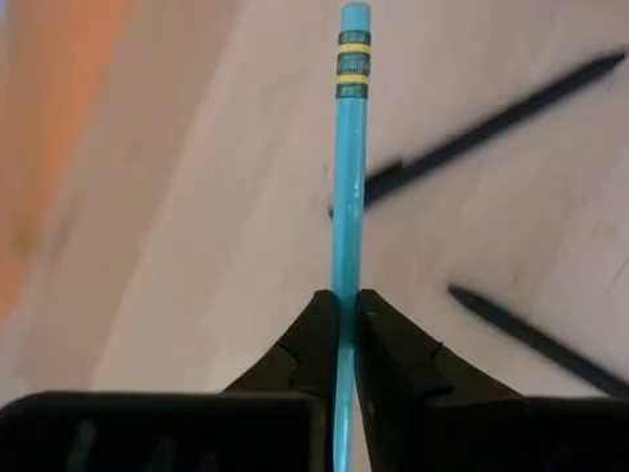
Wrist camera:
> distance camera the light blue pencil at x=347, y=171
[a] 94 mm
[b] 160 mm
[a] 94 mm
> distance camera the spot at x=532, y=22
[a] 191 mm
[b] 97 mm
[a] 191 mm
> distance camera the spot at x=46, y=207
[a] 117 mm
[b] 164 mm
[c] 231 mm
[d] 326 mm
[c] 231 mm
> distance camera the spot at x=307, y=152
[a] 209 mm
[b] 357 mm
[a] 209 mm
